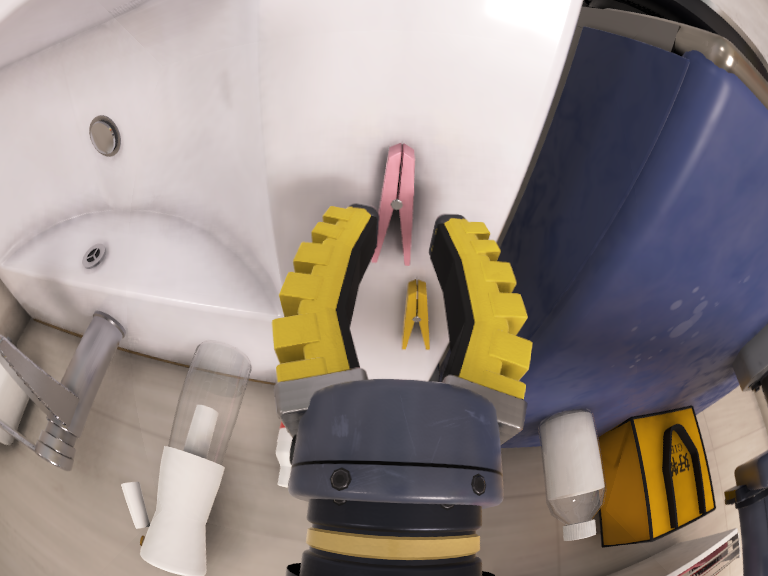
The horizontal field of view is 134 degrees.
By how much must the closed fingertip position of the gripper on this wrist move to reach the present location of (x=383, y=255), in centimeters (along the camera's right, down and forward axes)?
(-0.8, -0.6, 6.5)

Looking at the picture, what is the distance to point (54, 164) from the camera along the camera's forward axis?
0.223 meters

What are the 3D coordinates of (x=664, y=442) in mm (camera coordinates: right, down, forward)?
(447, 246, 345)

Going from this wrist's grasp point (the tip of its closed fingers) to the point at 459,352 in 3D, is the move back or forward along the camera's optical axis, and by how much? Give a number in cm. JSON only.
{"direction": "back", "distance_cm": 3.8}

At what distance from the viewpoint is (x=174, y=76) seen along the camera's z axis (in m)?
0.176

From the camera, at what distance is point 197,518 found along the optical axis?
0.185 m

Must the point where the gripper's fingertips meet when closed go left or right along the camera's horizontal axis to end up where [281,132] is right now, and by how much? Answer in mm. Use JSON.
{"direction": "left", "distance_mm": 54}

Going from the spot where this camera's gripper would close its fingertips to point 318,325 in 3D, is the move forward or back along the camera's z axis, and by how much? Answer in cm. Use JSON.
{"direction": "back", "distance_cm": 3.7}

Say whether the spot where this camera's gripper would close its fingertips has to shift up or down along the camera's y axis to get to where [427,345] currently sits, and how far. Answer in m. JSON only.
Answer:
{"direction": "down", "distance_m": 0.054}

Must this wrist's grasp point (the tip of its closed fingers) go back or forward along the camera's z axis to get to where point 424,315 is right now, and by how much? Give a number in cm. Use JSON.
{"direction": "forward", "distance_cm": 8.7}

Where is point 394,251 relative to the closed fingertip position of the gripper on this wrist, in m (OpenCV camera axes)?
(-0.002, -0.008, 0.063)

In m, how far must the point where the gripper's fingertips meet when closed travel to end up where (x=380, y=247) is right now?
0.048

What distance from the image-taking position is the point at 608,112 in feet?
0.523

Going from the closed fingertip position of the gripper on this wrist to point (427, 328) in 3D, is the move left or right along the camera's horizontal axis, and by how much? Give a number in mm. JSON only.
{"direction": "right", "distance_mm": 22}

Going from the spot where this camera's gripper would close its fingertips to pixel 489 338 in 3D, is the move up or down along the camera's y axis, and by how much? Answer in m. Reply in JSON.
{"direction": "down", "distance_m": 0.026}

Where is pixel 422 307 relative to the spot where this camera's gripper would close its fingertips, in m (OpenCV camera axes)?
(0.016, 0.024, 0.081)

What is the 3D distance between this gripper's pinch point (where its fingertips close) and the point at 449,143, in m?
0.057

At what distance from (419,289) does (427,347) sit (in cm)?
6.2
